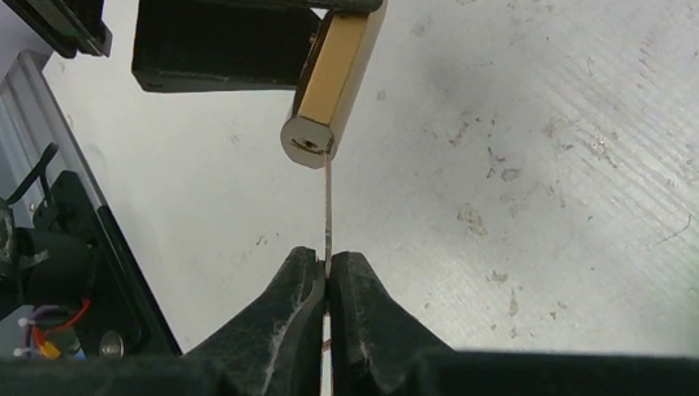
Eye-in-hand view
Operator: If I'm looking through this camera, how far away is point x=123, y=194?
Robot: 493 millimeters.
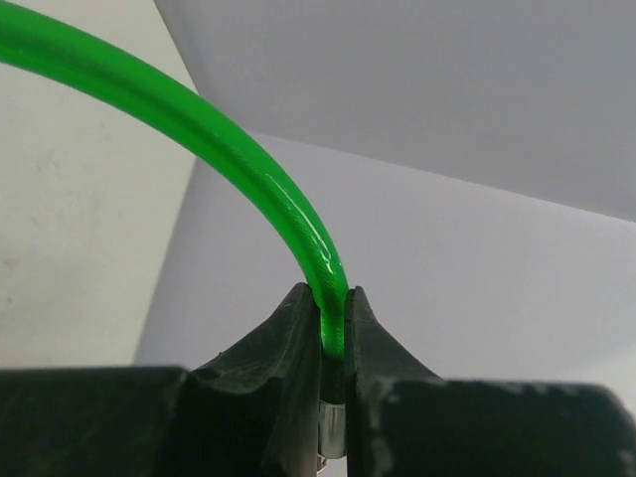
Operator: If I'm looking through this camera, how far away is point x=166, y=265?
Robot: 777 millimeters.
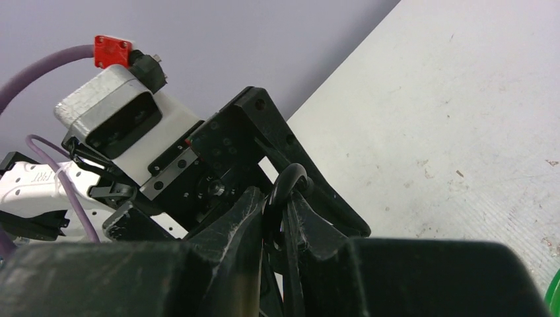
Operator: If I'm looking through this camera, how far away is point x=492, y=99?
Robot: 398 millimeters.
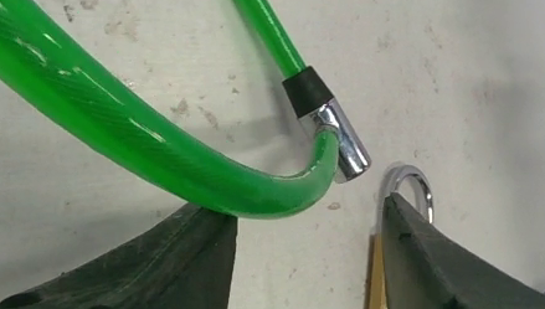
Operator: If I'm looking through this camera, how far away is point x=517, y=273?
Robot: 503 millimeters.
